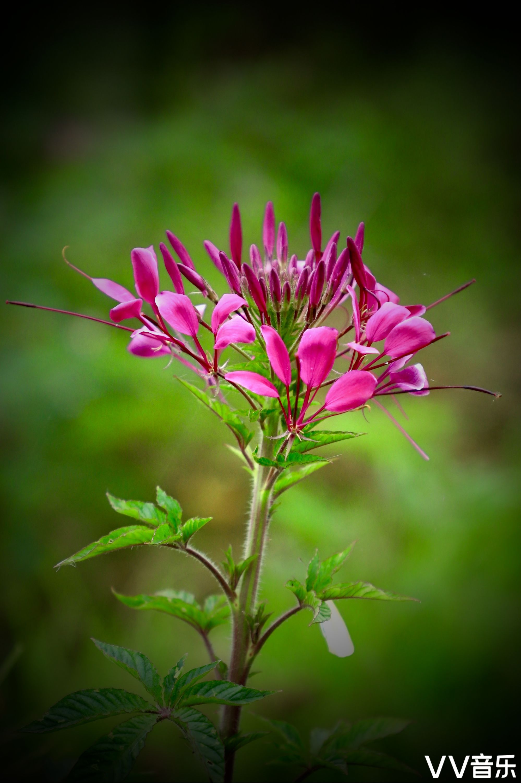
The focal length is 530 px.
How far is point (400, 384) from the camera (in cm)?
17.3
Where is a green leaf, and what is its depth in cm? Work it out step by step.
Pixel: (88, 708)
Opposite edges: (21, 730), (143, 698)
Span in the image = √((143 − 21)² + (730 − 698)²) = 126 px
Actual span ≈ 3.5 cm
Distance from the camera = focal length × actual span / span in the image = 530 × 3.5 / 126 = 14.7 cm
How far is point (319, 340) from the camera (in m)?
0.149
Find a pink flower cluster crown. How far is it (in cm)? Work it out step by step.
Pixel: (282, 323)
Opposite edges: (12, 303), (494, 393)
Span in the image = √((494 − 12)² + (393 − 303)²) = 490 px
Actual span ≈ 15.9 cm
Distance from the camera = focal length × actual span / span in the image = 530 × 15.9 / 490 = 17.2 cm
